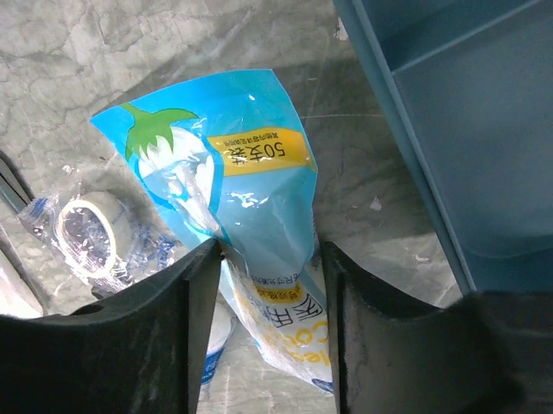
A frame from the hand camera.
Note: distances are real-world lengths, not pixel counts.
**need distance the point at (212, 342) to the point at (174, 371)**
~3.6 inches

**Please tell me the depth of the point at (158, 67) as seen from the camera.**
~4.5 inches

**i need the depth for the point at (224, 164)**
~4.2 inches

**Which of the point at (73, 198) or the point at (355, 137) is the shorter distance from the camera?**
The point at (355, 137)

**Is the distance from the camera to the point at (212, 342) smaller than the distance from the camera to the point at (67, 20)? True or false?**
False

